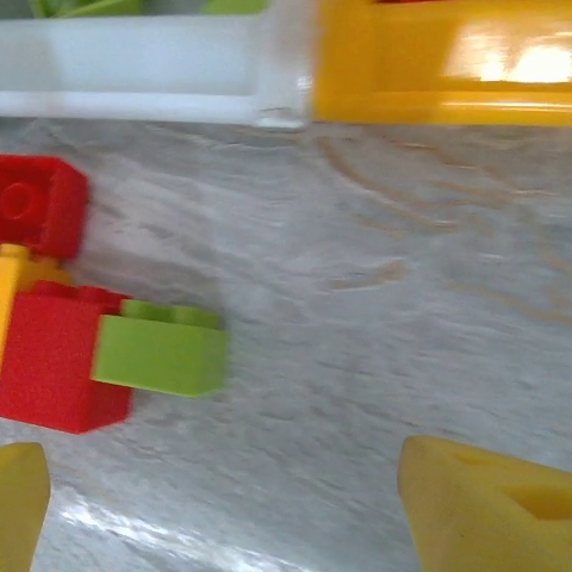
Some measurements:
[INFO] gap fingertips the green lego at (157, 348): 4.4 cm.
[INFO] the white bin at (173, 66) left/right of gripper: Left.
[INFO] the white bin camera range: 13.2 cm.
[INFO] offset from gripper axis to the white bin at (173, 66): 1.4 cm to the left, 7.2 cm up.
